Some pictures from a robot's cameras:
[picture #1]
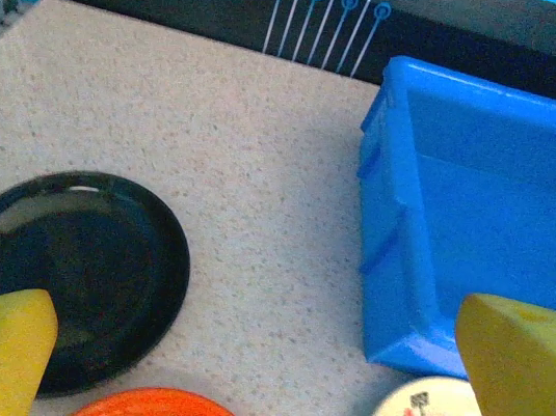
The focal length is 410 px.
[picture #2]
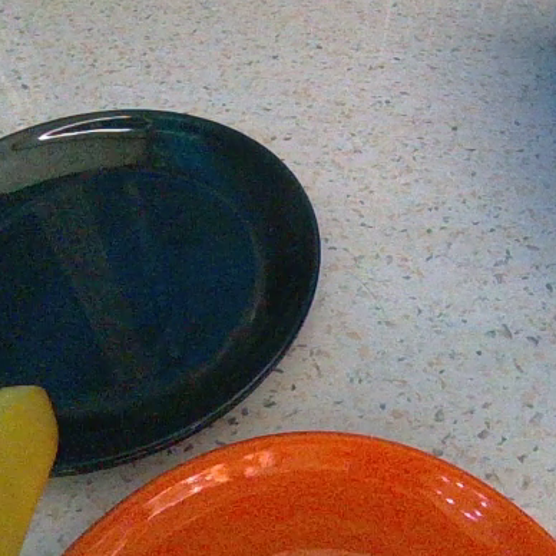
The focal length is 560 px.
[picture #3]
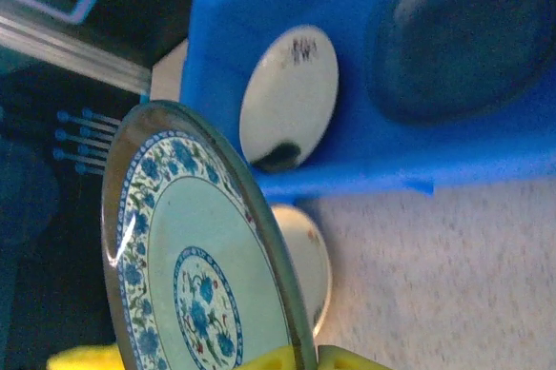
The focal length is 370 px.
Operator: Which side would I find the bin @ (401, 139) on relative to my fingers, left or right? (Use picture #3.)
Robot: right
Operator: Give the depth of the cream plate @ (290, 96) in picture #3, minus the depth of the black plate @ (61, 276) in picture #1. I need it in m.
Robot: 0.132
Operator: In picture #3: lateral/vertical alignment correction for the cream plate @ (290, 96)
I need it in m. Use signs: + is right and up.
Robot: [-0.020, +0.023]
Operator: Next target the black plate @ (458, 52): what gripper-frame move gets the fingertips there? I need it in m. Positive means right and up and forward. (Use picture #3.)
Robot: [+0.110, +0.068, +0.237]
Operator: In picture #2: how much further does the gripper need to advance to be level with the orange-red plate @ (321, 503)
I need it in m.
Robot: 0.026
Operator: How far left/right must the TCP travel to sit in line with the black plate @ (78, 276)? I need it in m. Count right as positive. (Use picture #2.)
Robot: -0.090
